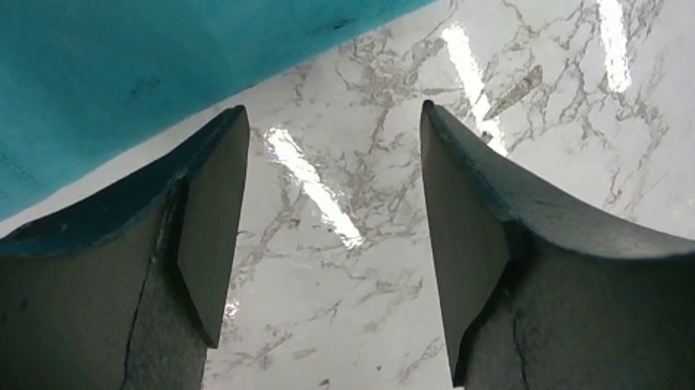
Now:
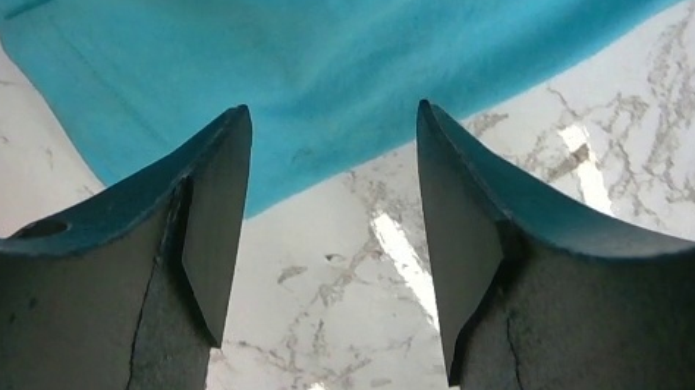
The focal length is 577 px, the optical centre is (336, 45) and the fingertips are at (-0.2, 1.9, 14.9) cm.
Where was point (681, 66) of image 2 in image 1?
out of view
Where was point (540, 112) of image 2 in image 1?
[491, 31]
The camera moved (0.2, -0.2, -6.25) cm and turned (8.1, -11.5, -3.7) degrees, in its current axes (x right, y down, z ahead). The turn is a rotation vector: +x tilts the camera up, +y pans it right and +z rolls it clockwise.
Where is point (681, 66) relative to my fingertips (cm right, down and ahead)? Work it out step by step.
Same point in image 1: out of view, so can't triangulate
Depth by eye: about 22.6 cm
Right of the camera = (x - centre x) * depth / focal length = (681 - 336) * 22.6 / 577 = 13.5 cm
Down from the camera = (y - centre y) * depth / focal length = (66 - 45) * 22.6 / 577 = 0.8 cm
From the fingertips = (right, down, depth) - fingertips = (13.5, 0.8, 22.6) - (-0.2, 1.9, 14.9) = (13.7, -1.1, 7.7) cm
Would closing now pinch that exact spot? no
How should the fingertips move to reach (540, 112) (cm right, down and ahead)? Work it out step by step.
Same point in image 1: (491, 31)
Lens distortion: small
With the camera's turn undone = (491, 31) rotated by (-8.1, 11.5, 3.7) degrees = (624, 130)
Shift in x = 624 - 540 = 84 px
Pixels from centre = 624 - 336 = 288 px
Depth = (focal length * move right - pixels from centre * move ahead) / shift = (577 * 0.2 - 288 * (-6.25)) / 84 = (115.4 - (-1800)) / 84 = 1915.4 / 84 = 22.8 cm
Right of the camera = (x - centre x) * depth / focal length = (540 - 336) * 22.8 / 577 = 8.1 cm
Down from the camera = (y - centre y) * depth / focal length = (112 - 45) * 22.8 / 577 = 2.6 cm
From the fingertips = (right, down, depth) - fingertips = (8.1, 2.6, 22.8) - (-0.2, 1.9, 14.9) = (8.3, 0.7, 7.9) cm
Would closing now pinch that exact spot? no
